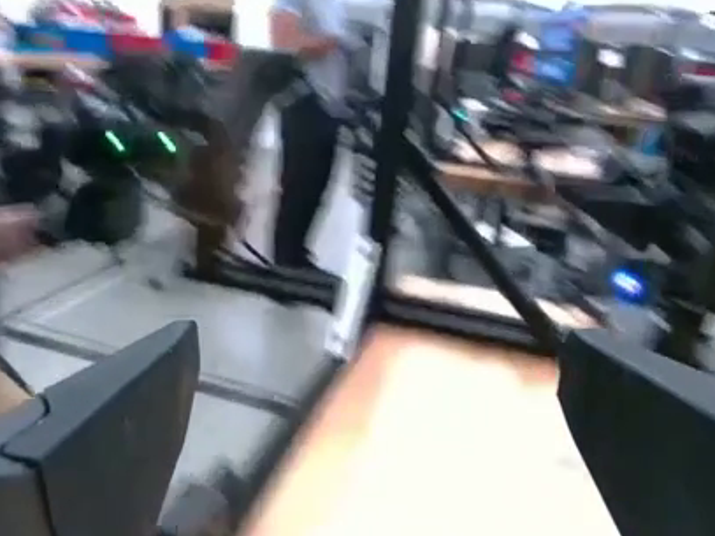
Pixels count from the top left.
How far away does the spot at (454, 464) sit from the point where this was shot?
a: 714 millimetres b: 495 millimetres

b

Which of the spot at (95, 41) and the spot at (624, 187) is at the front, depth-wise?
a: the spot at (624, 187) b: the spot at (95, 41)

a

What's the distance from my viewpoint to the spot at (476, 376)?
a: 638 millimetres b: 199 millimetres c: 357 millimetres

a

how far away is the spot at (508, 183) from the camera in this shot
a: 3772 millimetres b: 1860 millimetres c: 7651 millimetres d: 917 millimetres

b

Who's farther from the camera here, the spot at (352, 359) or the spot at (23, 276)?
a: the spot at (23, 276) b: the spot at (352, 359)

a

What's the length of the vector from the spot at (624, 187) to the spot at (352, 359)?
a: 180 millimetres b: 326 millimetres

b

